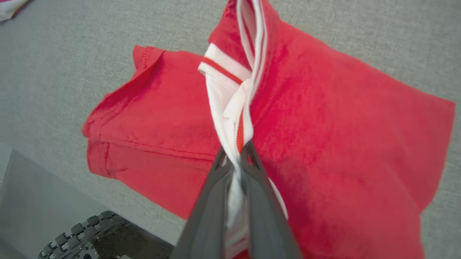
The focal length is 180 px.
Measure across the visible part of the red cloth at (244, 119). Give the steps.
Actual size ~ 25.8 cm
Opposite edges: (134, 63), (422, 211)
Size in pixels = sqrt((422 - 134)**2 + (211 - 63)**2) = 324 px
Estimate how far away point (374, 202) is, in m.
0.114
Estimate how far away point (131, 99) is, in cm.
16.1
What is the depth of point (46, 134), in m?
0.215
